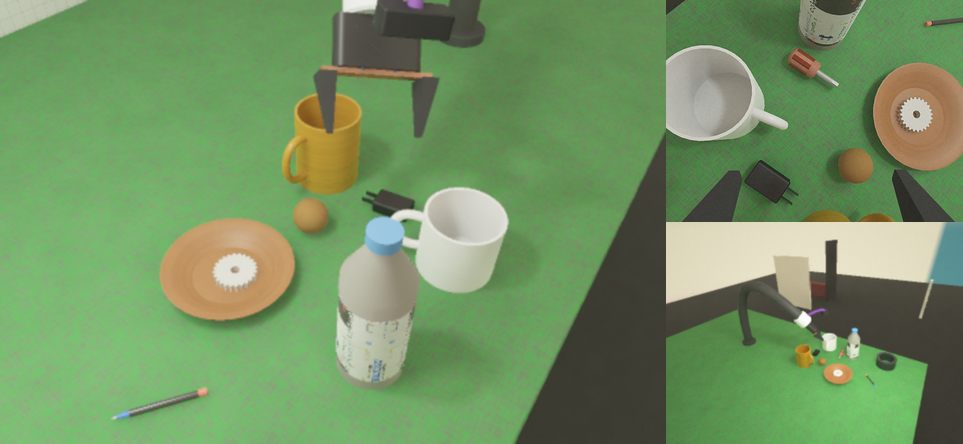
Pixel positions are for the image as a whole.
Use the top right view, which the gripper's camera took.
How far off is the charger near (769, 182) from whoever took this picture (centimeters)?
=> Looks like 23.7 centimeters.
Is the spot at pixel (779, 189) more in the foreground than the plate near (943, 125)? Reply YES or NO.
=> YES.
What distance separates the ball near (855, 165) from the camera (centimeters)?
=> Roughly 22.9 centimeters from the viewpoint.
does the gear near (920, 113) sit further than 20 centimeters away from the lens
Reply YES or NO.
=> YES.
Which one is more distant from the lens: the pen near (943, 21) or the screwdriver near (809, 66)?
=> The pen sits farther back.
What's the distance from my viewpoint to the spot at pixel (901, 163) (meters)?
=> About 0.280 meters.
